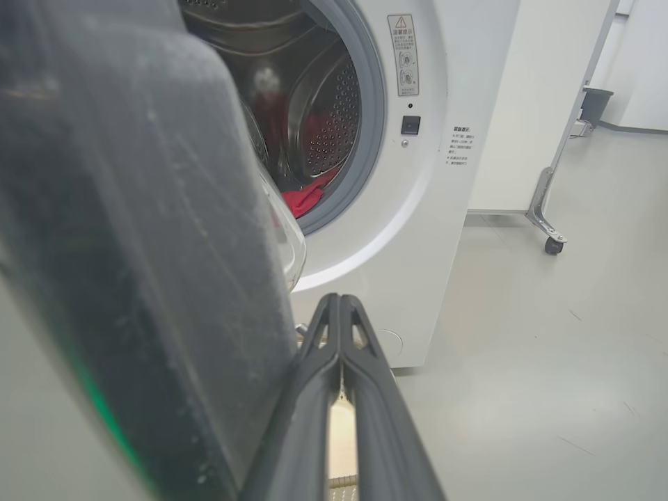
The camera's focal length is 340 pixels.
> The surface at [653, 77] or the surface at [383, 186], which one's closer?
The surface at [383, 186].
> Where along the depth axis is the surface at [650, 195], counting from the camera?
The surface at [650, 195] sits about 162.4cm away.
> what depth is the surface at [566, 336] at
77.7cm or so.
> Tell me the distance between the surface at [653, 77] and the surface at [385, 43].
They're about 342.5cm apart.
